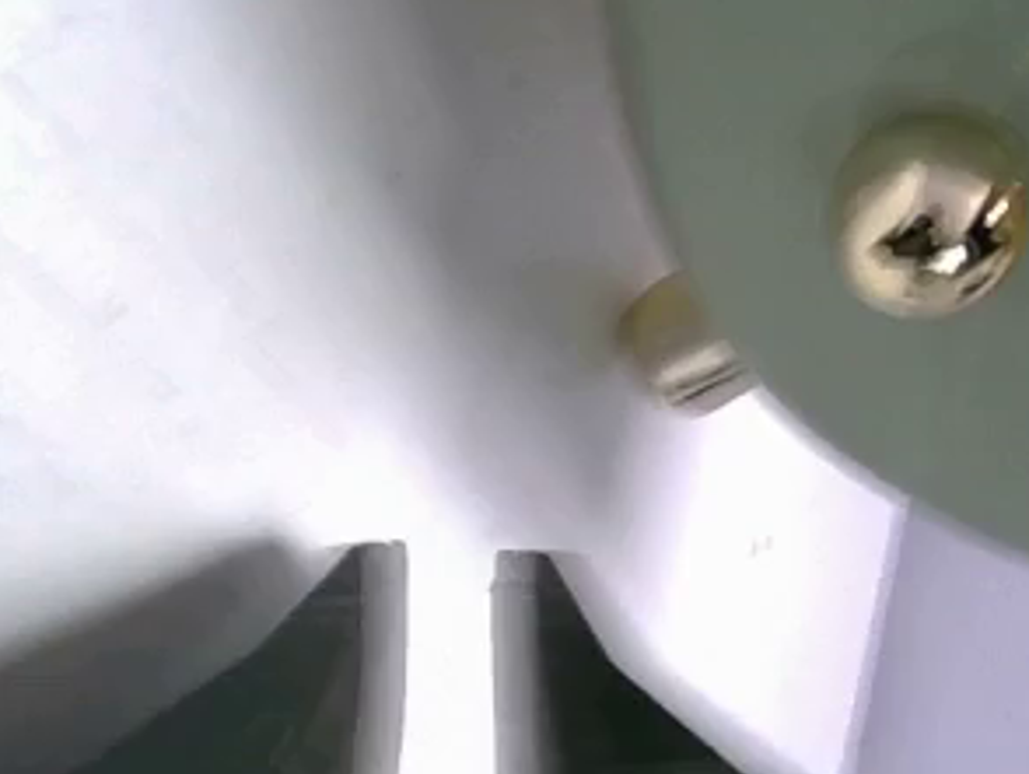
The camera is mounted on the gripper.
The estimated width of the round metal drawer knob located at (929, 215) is 2.0cm.
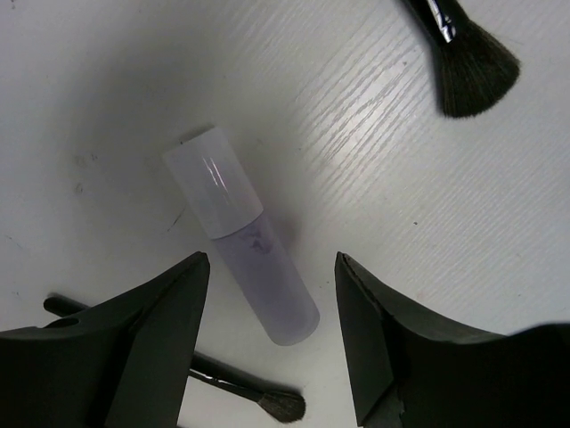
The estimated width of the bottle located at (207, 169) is 3.0cm.
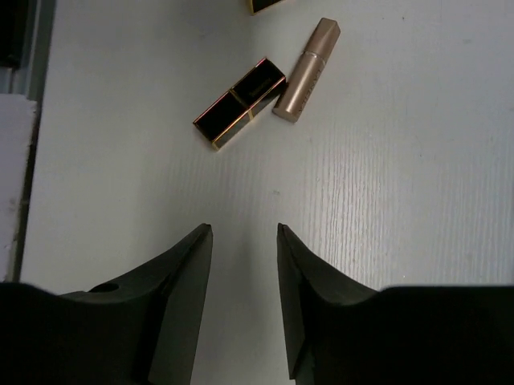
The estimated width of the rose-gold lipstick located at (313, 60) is 1.9cm.
